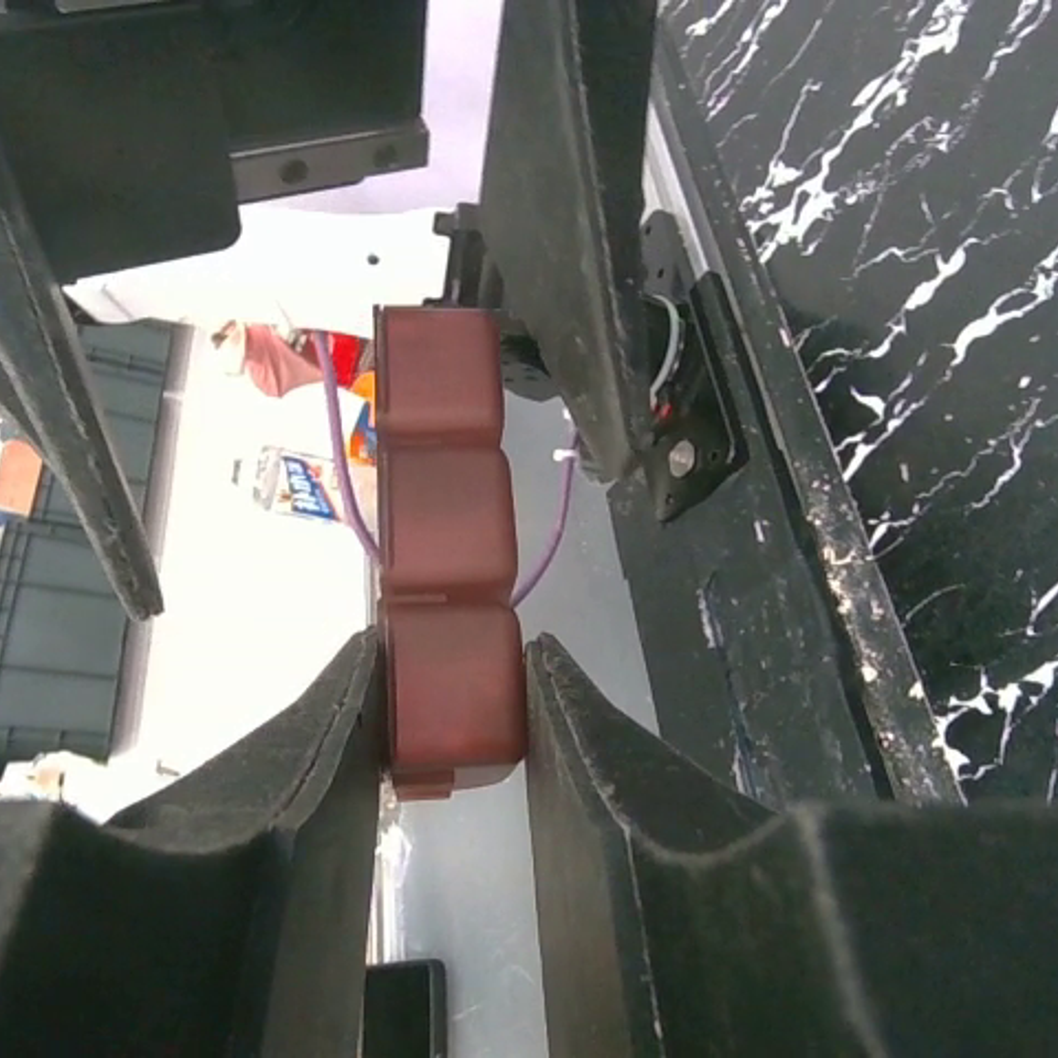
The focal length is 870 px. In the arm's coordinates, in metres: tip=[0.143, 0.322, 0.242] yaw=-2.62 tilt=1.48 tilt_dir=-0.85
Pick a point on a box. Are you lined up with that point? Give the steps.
Box: at (448, 508)
Where the gripper would land if lowered vertically: (457, 652)
Error right in the picture ≈ 0.014 m
Error up in the picture ≈ 0.018 m
Picture right, in the arm's axes = (cos(yaw), sin(yaw)) = (cos(-2.62), sin(-2.62)) = (-0.867, -0.498)
Picture up, in the arm's axes = (-sin(yaw), cos(yaw)) = (0.498, -0.867)
Move = error right × picture right + error up × picture up = 0.014 × (-0.867, -0.498) + 0.018 × (0.498, -0.867) = (-0.003, -0.023) m
Goal = tip + move = (0.143, 0.322) + (-0.003, -0.023) = (0.140, 0.299) m
Length of the move = √((-0.003)² + (-0.023)²) = 0.023 m
Lined up (within 0.02 m)? 0.023 ≥ 0.02, so no
